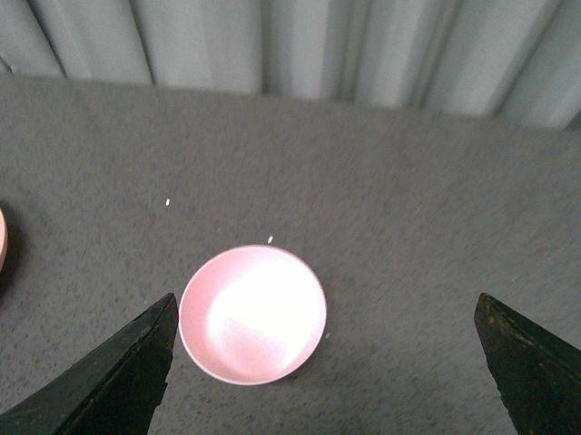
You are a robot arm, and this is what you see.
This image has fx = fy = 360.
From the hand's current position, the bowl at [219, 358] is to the left.
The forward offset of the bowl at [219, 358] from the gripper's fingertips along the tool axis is 13.3 cm.
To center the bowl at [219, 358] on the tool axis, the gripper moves 7.0 cm to the left and 18.7 cm down.
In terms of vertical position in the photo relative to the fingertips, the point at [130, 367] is further down.
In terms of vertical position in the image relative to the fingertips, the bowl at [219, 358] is further down.
